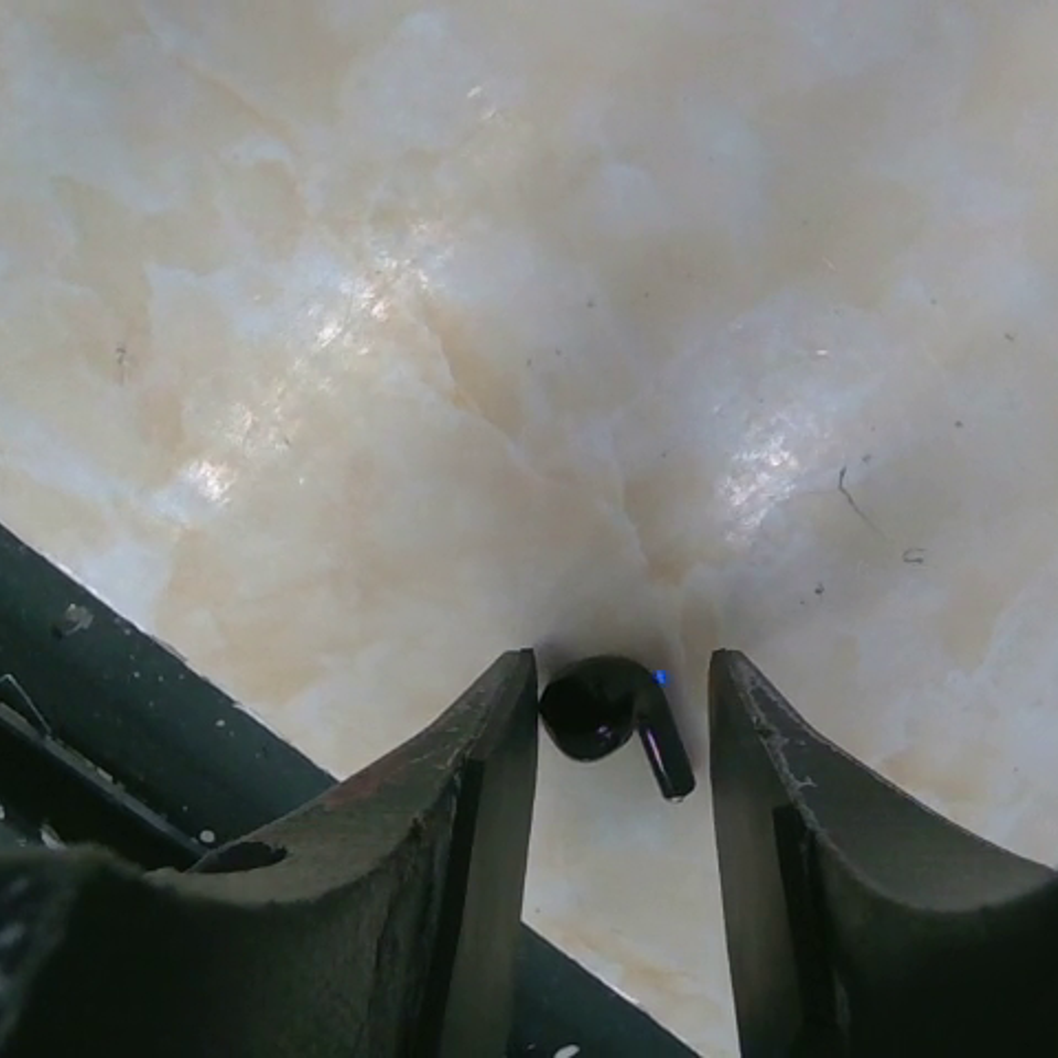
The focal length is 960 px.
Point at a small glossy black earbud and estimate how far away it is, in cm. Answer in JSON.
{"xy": [605, 699], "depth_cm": 15.0}
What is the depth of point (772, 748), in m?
0.101
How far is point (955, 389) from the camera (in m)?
0.146
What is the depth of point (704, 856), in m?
0.168
